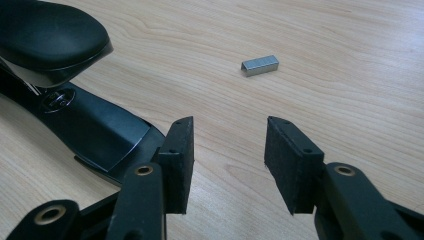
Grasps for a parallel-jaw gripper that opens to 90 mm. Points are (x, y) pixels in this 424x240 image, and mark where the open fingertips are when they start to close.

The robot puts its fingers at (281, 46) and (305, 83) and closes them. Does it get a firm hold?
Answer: No

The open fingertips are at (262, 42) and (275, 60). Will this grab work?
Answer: No

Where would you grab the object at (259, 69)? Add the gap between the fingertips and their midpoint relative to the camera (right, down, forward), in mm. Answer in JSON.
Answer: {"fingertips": [[252, 58], [266, 79]], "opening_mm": 35, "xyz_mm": [48, -52, 217]}

